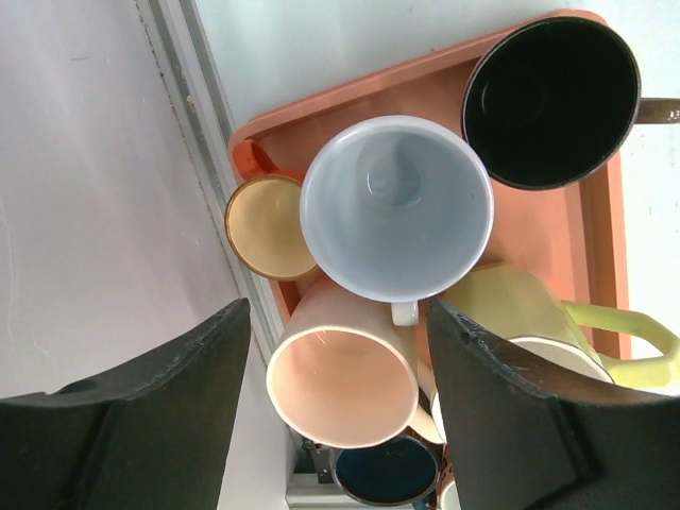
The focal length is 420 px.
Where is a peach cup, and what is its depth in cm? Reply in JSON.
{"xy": [340, 383], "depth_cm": 29.0}
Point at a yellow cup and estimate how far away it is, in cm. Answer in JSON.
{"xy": [531, 319], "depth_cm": 19.5}
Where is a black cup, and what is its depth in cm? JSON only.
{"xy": [550, 101], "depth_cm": 22.7}
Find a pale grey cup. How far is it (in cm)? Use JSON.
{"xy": [395, 207], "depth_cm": 25.6}
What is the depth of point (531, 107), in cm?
23.5
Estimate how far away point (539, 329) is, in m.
0.19
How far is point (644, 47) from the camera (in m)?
0.24
